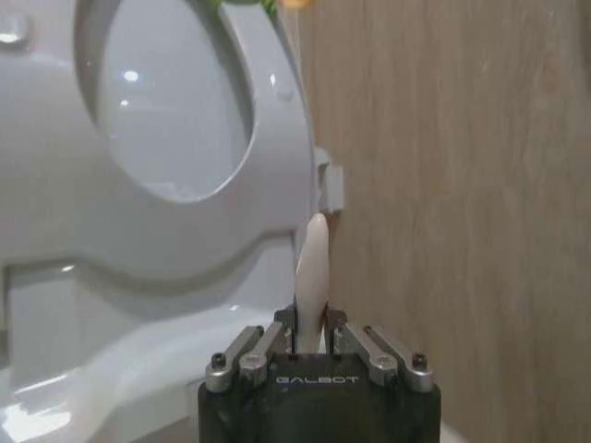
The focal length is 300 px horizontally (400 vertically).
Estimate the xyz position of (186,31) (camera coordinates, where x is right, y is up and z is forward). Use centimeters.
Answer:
(-16.6, 21.8, 44.7)

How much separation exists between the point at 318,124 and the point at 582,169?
0.60m

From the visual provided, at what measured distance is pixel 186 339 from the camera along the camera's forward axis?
34.8 cm

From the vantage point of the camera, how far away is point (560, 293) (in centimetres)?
44.1

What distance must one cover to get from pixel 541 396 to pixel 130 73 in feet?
2.31

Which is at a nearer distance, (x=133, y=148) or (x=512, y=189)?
(x=133, y=148)

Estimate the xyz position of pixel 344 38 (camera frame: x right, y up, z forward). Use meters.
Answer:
(0.125, 0.368, 0.783)

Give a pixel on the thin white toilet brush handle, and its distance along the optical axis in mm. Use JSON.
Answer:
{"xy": [313, 274], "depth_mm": 179}

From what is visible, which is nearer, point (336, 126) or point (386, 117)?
point (386, 117)

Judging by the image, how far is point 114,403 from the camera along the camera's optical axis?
27.4cm

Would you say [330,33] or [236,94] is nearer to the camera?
[236,94]

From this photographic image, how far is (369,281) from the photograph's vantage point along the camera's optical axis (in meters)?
0.73

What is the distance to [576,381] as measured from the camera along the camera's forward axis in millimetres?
431

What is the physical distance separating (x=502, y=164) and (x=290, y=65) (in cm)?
37.5

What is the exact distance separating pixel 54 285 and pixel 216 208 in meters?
0.17

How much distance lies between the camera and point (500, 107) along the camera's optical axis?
0.50m

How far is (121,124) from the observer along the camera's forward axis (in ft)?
1.22

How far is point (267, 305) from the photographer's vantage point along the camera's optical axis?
413mm
